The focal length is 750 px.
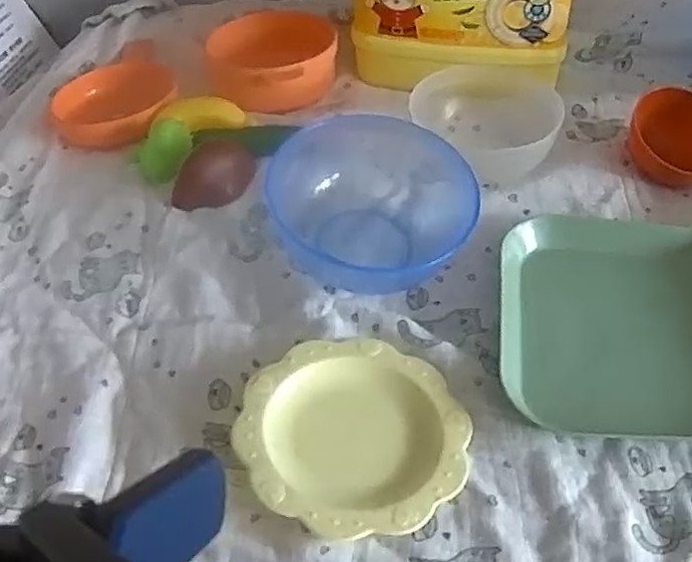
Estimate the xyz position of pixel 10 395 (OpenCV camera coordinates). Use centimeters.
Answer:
(-17.1, 5.7, 34.6)

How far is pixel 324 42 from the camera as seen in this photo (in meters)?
0.516

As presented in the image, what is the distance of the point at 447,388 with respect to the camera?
0.329 m

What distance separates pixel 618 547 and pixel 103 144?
392 millimetres

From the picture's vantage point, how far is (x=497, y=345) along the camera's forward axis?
0.346 m

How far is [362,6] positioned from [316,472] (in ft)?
1.060

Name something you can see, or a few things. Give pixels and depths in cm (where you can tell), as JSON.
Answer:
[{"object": "clear blue bowl", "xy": [371, 201]}, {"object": "clear white bowl", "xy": [486, 122]}, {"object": "small yellow scalloped plate", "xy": [353, 421], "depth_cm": 32.0}, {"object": "green square plate", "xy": [635, 328], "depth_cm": 35.2}, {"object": "small dark-orange bowl", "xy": [680, 136], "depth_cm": 43.5}]

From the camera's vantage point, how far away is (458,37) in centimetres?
47.6

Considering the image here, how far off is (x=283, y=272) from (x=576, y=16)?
0.344m

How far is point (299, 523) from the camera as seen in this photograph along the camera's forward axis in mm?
287

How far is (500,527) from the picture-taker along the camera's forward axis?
0.281m

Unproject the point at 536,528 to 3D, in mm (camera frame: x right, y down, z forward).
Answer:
(75, 101, 282)

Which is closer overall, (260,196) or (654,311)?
(654,311)

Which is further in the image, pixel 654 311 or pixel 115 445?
pixel 654 311

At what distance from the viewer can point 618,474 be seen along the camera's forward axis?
296 millimetres

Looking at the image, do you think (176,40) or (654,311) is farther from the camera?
(176,40)

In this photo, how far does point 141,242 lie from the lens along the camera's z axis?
0.416 meters

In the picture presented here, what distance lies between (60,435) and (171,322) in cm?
8.3
